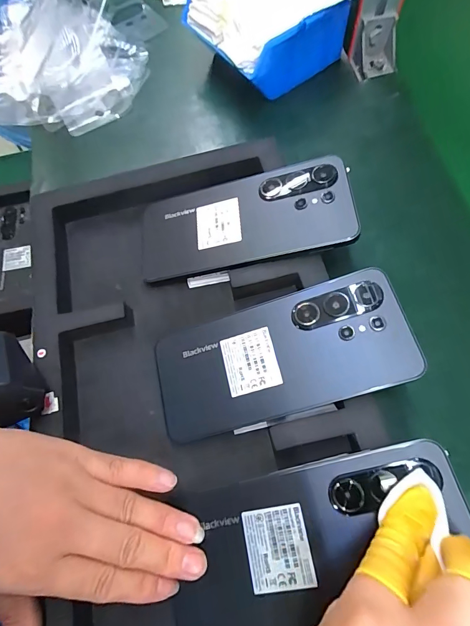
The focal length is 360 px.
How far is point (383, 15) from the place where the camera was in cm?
35.2

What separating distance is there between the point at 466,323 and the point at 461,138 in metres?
1.19

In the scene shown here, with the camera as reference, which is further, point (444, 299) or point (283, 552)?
point (444, 299)

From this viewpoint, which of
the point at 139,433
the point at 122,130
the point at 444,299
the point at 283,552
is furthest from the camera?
the point at 122,130

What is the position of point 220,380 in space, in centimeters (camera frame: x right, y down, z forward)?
(-1.0, 4.6, 24.3)

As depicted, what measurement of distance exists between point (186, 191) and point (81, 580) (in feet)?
0.89

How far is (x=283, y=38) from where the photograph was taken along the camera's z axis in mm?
317

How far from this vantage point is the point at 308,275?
270 millimetres

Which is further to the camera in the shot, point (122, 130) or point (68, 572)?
point (122, 130)

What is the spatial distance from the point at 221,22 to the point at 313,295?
0.28m

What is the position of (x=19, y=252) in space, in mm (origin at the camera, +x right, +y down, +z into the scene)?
(-312, -87, 515)

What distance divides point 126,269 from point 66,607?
22.8 centimetres

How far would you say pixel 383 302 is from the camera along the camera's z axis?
22.8 centimetres

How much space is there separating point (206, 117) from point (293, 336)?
27.2 centimetres

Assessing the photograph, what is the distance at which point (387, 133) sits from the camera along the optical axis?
0.36 m

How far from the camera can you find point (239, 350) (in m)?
0.24

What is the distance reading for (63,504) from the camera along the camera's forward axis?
7.24 inches

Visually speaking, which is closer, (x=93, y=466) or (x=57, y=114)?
(x=93, y=466)

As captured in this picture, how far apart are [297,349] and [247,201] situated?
127 mm

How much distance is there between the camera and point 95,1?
394 millimetres

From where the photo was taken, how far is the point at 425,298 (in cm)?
28.8

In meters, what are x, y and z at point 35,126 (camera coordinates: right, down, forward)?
(-0.215, -0.202, 0.386)

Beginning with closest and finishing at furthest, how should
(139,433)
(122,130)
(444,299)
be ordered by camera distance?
(139,433) → (444,299) → (122,130)
